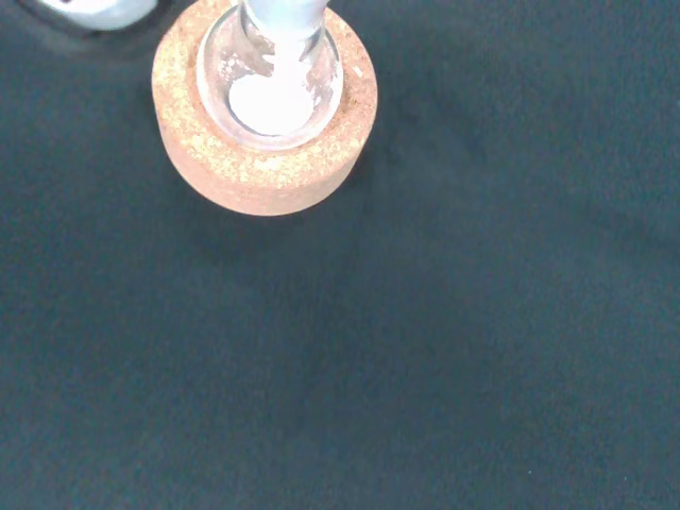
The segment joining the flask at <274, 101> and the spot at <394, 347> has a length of 10 cm.
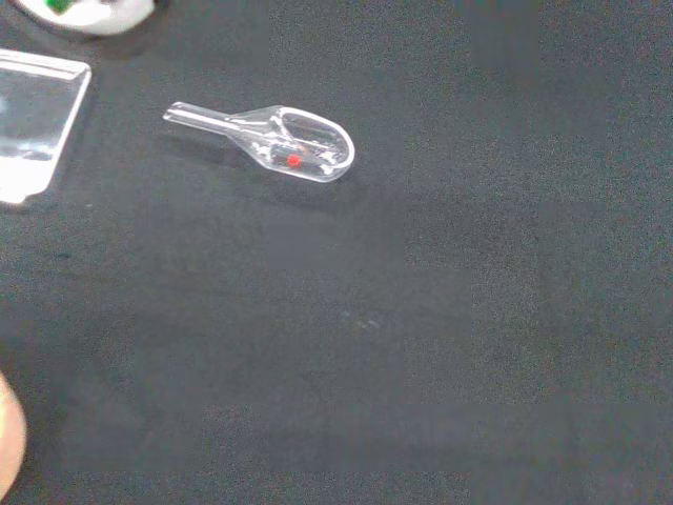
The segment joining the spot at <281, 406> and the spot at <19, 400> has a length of 11 cm.
